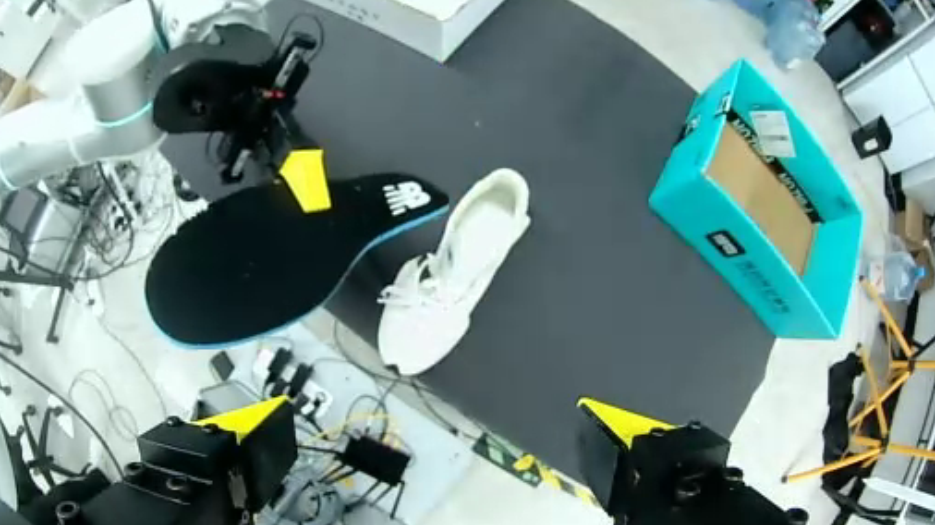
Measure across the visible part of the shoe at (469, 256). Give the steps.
True span ≈ 27.6 cm
Edge pixels: (383, 362), (527, 186)
Apparent span = sqrt((527 - 383)^2 + (362 - 186)^2) = 227 px
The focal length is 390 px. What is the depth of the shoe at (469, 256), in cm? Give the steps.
Depth = focal length * true span / apparent span = 390 * 27.6 / 227 = 47.4 cm
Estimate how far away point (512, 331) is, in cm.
53.1
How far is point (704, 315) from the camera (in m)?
0.532
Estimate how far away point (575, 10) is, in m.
0.596
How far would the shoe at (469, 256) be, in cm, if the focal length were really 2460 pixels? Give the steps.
Depth = focal length * true span / apparent span = 2460 * 27.6 / 227 = 299.1 cm
